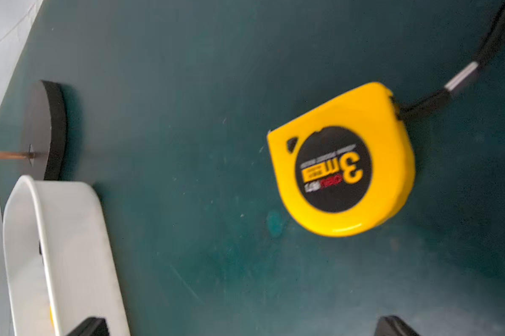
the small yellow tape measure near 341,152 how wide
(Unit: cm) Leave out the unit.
5.6
